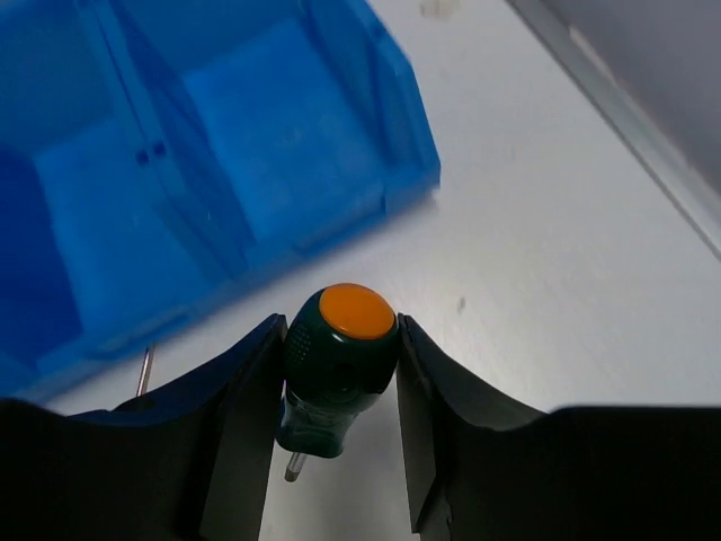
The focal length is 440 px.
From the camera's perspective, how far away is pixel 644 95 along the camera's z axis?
0.333 meters

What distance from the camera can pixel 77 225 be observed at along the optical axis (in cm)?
37.0

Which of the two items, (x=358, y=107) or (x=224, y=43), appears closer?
(x=358, y=107)

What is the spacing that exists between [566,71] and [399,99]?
185mm

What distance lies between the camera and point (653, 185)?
0.318 metres

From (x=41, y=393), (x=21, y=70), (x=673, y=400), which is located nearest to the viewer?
(x=673, y=400)

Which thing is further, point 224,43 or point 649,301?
point 224,43

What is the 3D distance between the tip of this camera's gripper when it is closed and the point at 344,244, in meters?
0.186

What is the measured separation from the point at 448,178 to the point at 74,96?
321 mm

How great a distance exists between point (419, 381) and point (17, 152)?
1.442 feet

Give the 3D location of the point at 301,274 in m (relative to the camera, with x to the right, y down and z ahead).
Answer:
(-0.045, -0.002, 0.335)

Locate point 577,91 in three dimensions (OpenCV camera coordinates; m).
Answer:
(0.171, -0.146, 0.345)

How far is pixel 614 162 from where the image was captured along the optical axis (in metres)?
0.326

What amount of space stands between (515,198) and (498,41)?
0.476 ft

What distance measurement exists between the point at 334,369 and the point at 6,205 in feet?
1.133

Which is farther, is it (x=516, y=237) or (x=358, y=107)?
(x=358, y=107)

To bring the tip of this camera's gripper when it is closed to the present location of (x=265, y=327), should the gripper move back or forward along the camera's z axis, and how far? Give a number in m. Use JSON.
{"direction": "back", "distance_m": 0.018}

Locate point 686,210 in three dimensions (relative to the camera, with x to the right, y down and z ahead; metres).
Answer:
(0.232, -0.048, 0.311)

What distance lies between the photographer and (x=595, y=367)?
0.956 ft

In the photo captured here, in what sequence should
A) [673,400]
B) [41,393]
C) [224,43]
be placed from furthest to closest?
[224,43], [41,393], [673,400]

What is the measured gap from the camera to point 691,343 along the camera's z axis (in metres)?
0.287

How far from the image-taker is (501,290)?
313 mm

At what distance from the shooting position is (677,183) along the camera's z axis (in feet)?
1.039

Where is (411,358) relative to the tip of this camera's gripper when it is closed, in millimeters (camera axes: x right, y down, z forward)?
(19, 3, -42)

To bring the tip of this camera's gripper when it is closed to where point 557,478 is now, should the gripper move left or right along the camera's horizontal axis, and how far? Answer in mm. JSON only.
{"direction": "right", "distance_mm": 22}

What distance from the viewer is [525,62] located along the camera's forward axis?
35.9cm

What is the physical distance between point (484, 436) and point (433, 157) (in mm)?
255
